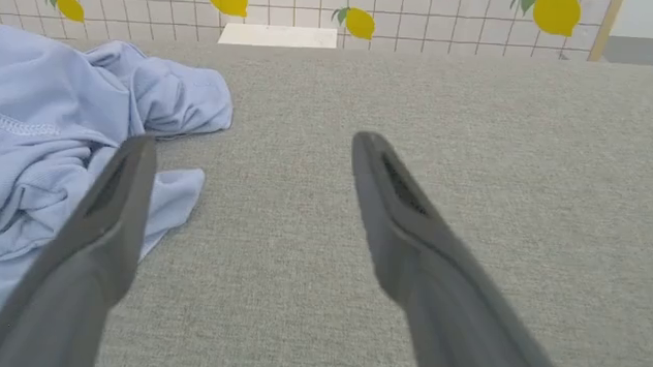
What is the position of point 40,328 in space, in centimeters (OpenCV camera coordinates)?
(-3.8, 2.0, 6.4)

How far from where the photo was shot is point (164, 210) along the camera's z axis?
0.256m

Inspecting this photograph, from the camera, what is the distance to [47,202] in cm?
21.1

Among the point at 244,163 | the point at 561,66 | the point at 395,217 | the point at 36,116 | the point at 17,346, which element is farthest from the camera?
the point at 561,66

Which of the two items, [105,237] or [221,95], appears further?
[221,95]

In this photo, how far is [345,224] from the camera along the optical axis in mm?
283

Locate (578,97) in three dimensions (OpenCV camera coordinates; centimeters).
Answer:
(18.6, -6.6, 40.7)

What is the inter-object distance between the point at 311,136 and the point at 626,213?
18.0 cm

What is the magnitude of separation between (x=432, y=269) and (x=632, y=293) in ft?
0.751

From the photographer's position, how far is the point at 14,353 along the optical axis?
0.060 metres

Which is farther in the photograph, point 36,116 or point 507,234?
point 507,234

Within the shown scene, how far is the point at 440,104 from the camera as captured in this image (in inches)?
15.02

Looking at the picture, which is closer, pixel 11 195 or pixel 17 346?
pixel 17 346

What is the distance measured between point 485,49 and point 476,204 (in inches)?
29.59

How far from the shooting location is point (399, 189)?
0.097 m

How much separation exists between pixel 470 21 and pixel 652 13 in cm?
45.0

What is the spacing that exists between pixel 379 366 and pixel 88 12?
0.972 m

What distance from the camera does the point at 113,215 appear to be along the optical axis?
82 millimetres

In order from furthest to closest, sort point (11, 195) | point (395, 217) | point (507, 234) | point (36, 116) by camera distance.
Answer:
point (507, 234)
point (36, 116)
point (11, 195)
point (395, 217)

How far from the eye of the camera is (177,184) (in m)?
0.254

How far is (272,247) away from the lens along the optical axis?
268 millimetres

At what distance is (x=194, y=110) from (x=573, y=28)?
2.784ft

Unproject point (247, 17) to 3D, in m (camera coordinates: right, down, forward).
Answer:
(-0.151, -0.325, 0.943)
